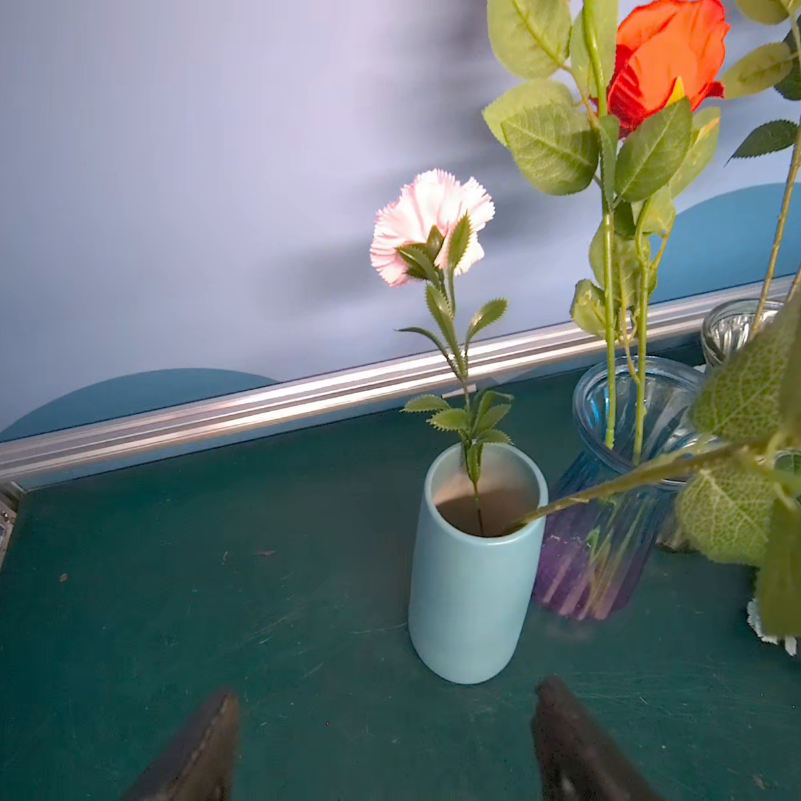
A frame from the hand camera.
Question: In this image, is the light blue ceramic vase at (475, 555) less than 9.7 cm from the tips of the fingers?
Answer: Nope

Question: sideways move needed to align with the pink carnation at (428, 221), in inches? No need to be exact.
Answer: Maybe 1 in to the right.

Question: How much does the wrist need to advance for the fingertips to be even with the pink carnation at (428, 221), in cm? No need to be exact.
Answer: Close to 21 cm.

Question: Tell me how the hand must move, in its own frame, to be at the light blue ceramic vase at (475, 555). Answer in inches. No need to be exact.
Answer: Shift 2 in to the right, 4 in down and 6 in forward.

